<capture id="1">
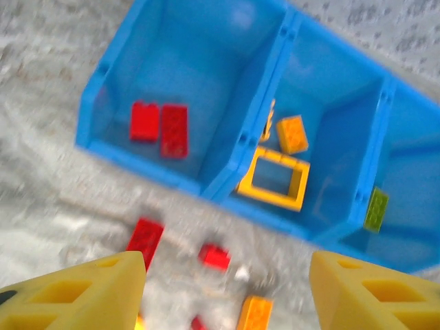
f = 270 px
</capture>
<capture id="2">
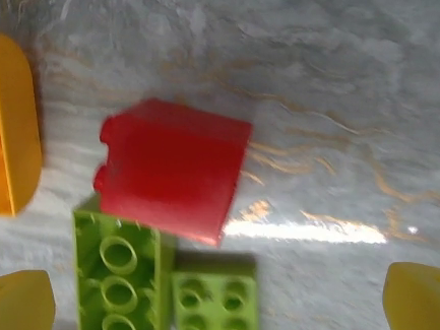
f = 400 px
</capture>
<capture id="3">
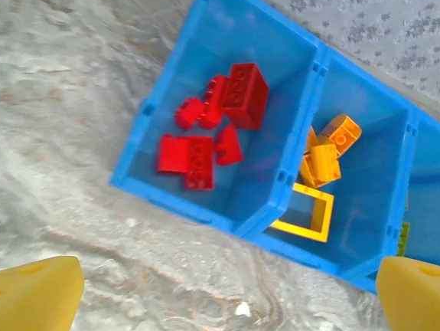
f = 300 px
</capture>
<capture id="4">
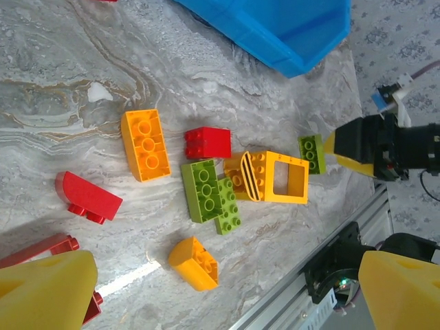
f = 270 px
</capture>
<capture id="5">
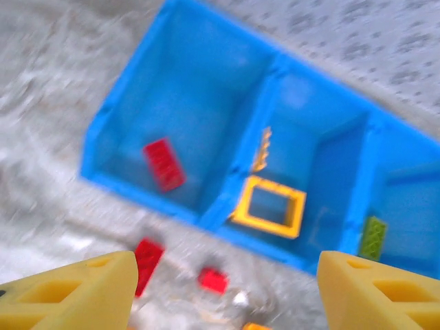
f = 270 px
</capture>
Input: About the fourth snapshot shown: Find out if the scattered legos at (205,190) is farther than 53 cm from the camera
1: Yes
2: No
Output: 2
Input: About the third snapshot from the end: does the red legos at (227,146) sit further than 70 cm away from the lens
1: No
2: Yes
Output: 1
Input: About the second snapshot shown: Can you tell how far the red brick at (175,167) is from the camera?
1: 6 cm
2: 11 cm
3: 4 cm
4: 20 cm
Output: 2
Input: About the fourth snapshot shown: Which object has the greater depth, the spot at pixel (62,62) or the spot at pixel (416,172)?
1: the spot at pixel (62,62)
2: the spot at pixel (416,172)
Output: 2
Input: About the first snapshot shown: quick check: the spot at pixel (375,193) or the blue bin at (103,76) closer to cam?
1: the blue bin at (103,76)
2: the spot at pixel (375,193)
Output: 1
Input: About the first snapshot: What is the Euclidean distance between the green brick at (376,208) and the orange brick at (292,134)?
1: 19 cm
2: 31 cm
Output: 1
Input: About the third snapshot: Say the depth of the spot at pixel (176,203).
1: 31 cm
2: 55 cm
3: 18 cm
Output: 1
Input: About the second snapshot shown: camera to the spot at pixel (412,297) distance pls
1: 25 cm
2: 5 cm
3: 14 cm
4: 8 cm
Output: 4
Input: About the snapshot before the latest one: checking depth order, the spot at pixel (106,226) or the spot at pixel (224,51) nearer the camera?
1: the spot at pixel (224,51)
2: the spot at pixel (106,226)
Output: 2
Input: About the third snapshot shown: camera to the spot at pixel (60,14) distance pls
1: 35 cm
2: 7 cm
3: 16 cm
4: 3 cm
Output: 1
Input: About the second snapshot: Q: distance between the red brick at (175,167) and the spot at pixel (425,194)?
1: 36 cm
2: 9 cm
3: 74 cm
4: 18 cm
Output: 2
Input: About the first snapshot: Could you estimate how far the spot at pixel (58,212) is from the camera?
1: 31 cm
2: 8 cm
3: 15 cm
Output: 1
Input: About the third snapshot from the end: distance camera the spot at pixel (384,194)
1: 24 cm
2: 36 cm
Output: 2
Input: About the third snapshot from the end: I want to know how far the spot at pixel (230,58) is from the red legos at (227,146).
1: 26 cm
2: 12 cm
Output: 2
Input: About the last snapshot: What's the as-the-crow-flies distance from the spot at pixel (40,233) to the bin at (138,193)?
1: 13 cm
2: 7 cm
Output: 1
